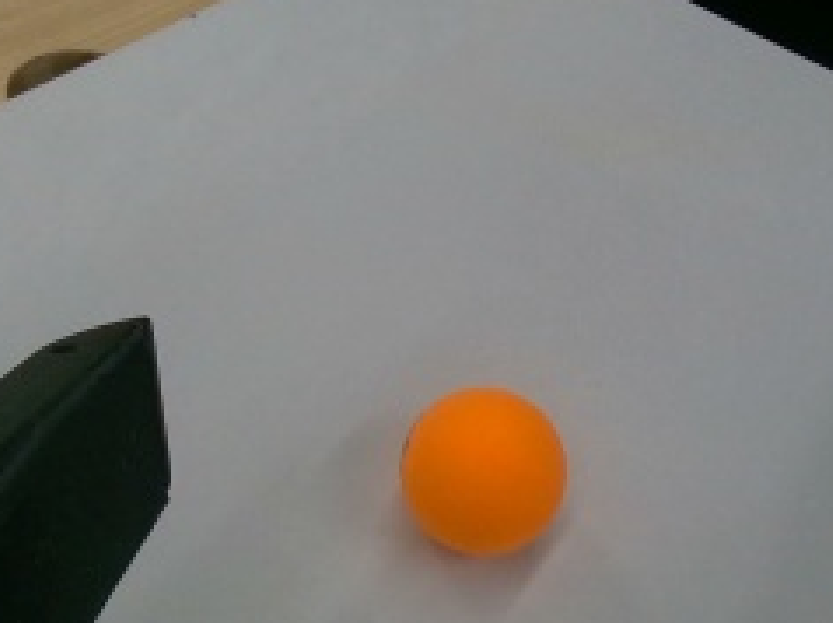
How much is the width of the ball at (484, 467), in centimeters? Around 3.9 centimeters
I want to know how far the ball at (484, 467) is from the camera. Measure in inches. Around 6.8 inches
